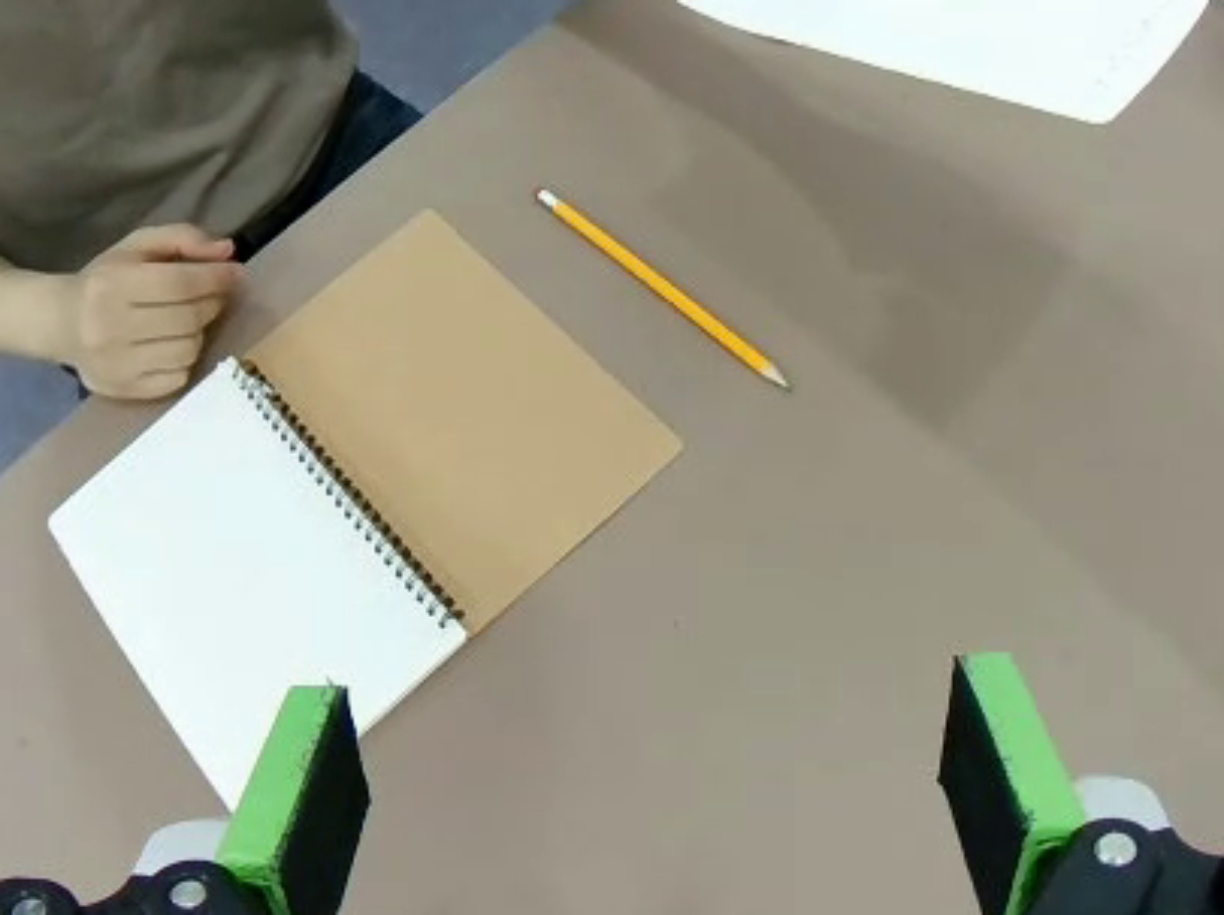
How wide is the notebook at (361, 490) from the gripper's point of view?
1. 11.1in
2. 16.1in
1
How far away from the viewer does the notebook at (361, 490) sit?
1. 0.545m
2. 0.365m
1
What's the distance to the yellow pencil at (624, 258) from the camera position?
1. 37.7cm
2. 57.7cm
2
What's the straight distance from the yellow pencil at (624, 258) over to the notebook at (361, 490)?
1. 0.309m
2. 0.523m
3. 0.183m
3
